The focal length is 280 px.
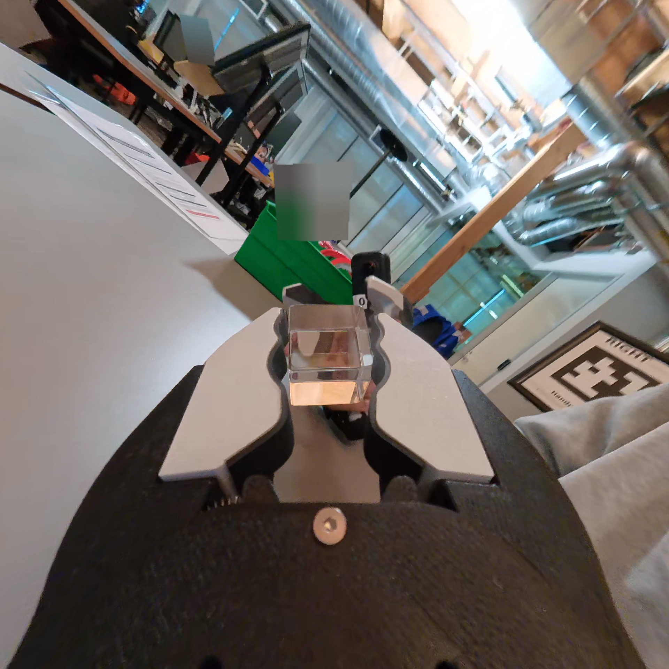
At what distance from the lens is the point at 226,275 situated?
0.375 m

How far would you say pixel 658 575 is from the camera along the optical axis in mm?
215

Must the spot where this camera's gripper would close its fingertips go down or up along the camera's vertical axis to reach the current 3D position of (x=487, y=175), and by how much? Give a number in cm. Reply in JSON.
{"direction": "up", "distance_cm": 197.8}

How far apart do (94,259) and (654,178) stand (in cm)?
289.8

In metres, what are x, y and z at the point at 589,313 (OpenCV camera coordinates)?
(2.316, -0.189, 2.554)

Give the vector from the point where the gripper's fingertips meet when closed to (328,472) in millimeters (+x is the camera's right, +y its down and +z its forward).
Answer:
(-4, 123, 87)

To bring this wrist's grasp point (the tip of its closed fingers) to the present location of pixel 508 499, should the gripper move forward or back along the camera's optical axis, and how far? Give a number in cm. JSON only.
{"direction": "back", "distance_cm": 8.7}

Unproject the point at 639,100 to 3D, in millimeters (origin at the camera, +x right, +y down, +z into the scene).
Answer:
(2233, -1715, 2055)

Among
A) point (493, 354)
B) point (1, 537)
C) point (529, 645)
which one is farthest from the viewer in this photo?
point (493, 354)

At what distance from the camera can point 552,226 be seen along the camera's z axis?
3.208 meters

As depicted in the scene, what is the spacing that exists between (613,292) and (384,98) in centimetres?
429.0

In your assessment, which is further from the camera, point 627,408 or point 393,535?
point 627,408

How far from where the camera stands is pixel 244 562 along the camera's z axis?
4.6 centimetres

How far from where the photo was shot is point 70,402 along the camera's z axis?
131 mm

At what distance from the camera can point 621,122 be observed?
196.3 centimetres

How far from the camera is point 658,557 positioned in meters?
0.222

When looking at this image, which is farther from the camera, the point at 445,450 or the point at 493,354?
the point at 493,354

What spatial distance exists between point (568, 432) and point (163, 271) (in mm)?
488

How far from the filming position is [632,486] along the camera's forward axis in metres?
0.263

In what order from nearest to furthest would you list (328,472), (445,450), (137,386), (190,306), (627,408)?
(445,450)
(137,386)
(328,472)
(190,306)
(627,408)

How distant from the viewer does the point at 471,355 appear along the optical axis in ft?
12.241

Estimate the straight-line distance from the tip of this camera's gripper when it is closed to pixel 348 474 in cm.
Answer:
16.9

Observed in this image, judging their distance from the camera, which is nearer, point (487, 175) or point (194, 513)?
point (194, 513)

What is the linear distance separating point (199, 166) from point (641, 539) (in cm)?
353.7

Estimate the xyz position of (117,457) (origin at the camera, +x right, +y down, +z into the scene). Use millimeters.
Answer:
(-50, 29, 65)

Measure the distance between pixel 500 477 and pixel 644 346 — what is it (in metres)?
0.990

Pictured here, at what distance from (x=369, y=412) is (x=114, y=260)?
0.838 ft
